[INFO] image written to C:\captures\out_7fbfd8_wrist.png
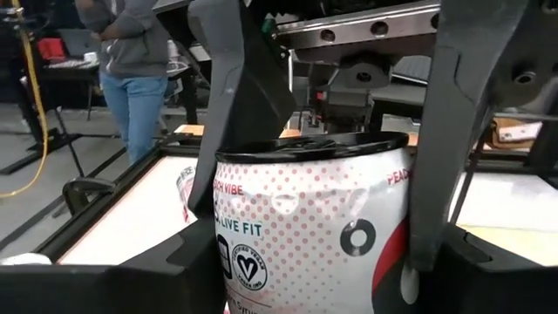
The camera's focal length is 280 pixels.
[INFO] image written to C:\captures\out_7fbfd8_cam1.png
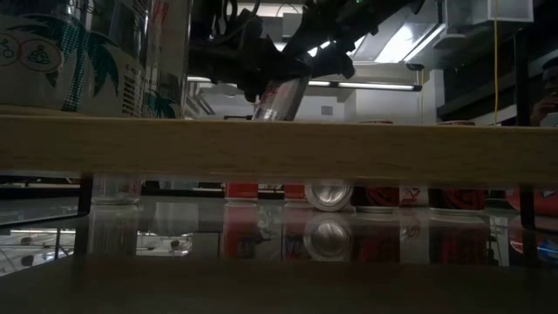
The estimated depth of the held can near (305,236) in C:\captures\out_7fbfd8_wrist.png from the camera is 0.057 m.
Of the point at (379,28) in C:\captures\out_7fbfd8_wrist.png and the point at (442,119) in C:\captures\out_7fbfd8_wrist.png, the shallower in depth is the point at (442,119) in C:\captures\out_7fbfd8_wrist.png.
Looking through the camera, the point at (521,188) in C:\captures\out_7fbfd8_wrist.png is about 0.474 m away.
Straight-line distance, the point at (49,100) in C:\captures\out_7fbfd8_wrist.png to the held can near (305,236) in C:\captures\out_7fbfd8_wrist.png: 2.955 m.
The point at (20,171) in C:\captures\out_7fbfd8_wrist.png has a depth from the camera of 2.093 m.
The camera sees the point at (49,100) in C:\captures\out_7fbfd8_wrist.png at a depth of 2.271 m.
